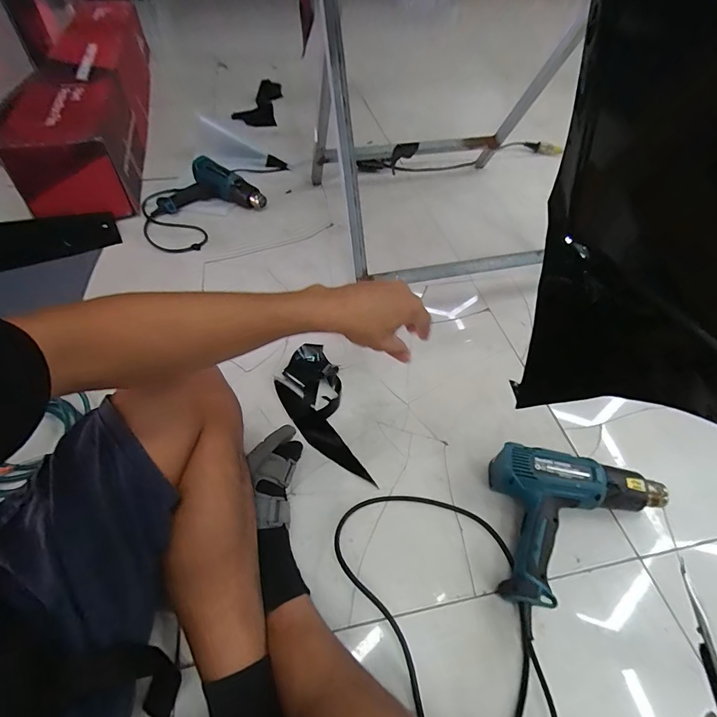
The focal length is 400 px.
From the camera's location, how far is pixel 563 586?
1.716 ft

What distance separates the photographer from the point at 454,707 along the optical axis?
44.9 cm

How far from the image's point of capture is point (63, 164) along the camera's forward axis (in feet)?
2.899

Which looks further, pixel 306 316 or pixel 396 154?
pixel 396 154

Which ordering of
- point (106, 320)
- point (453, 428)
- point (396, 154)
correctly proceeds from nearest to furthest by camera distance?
point (106, 320) → point (453, 428) → point (396, 154)

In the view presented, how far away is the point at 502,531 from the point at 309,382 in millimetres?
376

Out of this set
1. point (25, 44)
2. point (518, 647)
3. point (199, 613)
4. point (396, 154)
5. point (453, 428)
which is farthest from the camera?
point (25, 44)

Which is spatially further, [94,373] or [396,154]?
[396,154]

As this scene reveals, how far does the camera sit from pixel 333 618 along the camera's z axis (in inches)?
19.56

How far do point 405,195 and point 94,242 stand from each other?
82.5cm

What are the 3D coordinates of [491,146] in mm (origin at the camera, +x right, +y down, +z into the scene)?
(397, -632, 1201)

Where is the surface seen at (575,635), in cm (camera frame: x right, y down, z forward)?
(26.3, 33.5, 48.8)

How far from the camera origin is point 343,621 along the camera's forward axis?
1.620ft

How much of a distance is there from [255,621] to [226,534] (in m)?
0.092

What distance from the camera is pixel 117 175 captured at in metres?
0.950

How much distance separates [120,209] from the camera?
1041mm

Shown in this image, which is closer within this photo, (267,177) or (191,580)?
(191,580)

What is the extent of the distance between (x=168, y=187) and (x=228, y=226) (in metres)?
0.214

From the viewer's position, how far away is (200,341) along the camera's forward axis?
340mm

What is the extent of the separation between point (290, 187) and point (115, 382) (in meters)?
1.044

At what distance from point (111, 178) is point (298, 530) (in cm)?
92.1

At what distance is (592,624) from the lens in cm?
49.6

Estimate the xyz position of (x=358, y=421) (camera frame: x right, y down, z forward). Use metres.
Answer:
(0.000, 0.106, 0.673)
